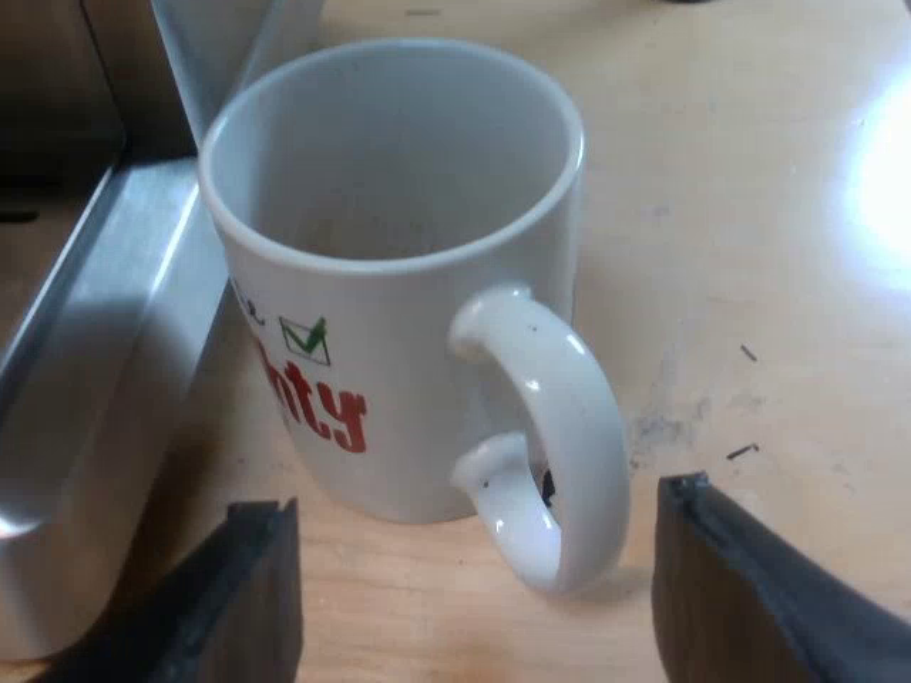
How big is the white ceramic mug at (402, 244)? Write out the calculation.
Actual size: about 12.1 cm
Edge pixels: (376, 41), (439, 520)
Size in the image = sqrt((439 - 376)^2 + (520 - 41)^2) = 483 px
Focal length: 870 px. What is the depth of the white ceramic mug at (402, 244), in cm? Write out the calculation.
Distance from the camera = focal length * actual size / size in the image = 870 * 12.1 / 483 = 21.8 cm
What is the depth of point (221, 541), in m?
0.106
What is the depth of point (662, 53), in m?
0.383
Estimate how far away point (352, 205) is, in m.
0.236
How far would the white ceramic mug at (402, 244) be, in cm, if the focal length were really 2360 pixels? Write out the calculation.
Distance from the camera = focal length * actual size / size in the image = 2360 * 12.1 / 483 = 59.1 cm
